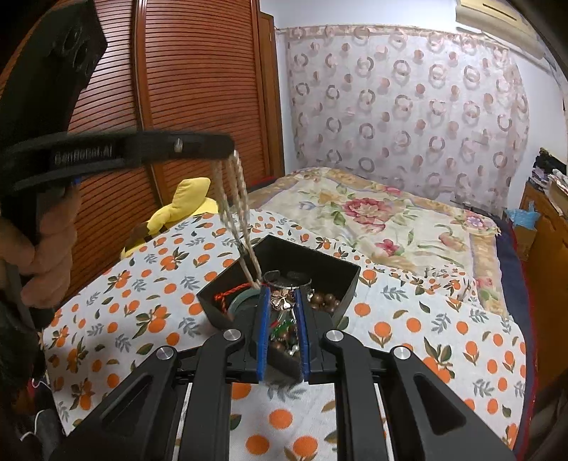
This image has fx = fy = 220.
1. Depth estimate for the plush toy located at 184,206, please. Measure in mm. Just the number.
600
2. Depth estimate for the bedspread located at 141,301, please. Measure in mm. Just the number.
269
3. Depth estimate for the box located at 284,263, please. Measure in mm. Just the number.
288
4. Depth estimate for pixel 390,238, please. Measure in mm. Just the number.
817
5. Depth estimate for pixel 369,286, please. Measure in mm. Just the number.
274
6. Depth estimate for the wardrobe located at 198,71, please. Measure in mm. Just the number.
710
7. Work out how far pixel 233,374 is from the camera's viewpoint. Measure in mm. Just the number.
65
